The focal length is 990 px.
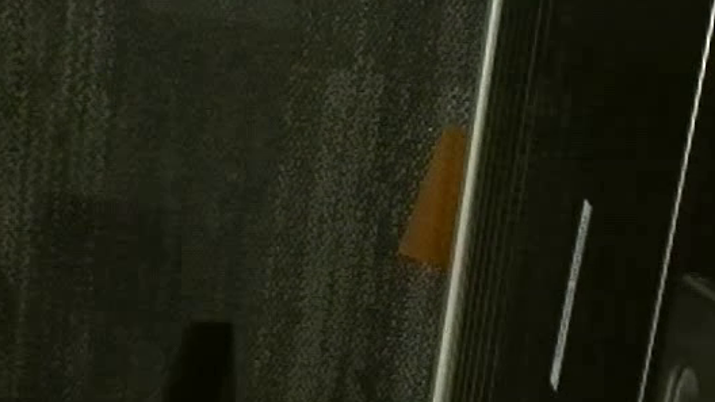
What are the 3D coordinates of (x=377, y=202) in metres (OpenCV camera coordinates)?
(0.019, 0.002, 0.996)

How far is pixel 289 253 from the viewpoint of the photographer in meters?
0.999

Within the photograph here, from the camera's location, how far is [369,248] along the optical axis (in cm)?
100.3

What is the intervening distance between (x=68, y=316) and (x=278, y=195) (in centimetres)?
24.6

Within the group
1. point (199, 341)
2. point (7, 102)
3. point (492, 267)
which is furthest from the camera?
point (7, 102)

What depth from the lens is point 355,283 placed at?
3.305 feet

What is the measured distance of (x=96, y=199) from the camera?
97.6 centimetres

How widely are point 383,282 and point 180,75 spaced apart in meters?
0.289

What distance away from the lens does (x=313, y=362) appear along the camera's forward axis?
40.06 inches

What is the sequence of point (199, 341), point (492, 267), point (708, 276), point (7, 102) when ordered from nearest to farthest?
point (199, 341) < point (708, 276) < point (492, 267) < point (7, 102)

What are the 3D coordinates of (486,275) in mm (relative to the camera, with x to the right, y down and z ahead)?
(97, 57, 754)

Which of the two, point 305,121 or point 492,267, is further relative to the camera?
point 305,121

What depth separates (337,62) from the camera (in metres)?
0.972

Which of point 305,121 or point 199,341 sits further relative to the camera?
point 305,121

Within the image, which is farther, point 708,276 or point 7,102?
point 7,102

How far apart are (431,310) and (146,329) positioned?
0.290 m

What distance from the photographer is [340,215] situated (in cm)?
99.6

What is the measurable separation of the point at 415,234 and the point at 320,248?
96 millimetres

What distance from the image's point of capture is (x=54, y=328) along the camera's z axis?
995 millimetres

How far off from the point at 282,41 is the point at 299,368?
33.3 cm

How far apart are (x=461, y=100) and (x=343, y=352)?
0.925 ft

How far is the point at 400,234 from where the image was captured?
1.003 metres

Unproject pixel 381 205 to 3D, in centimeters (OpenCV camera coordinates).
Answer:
(2.3, 0.4, 99.7)
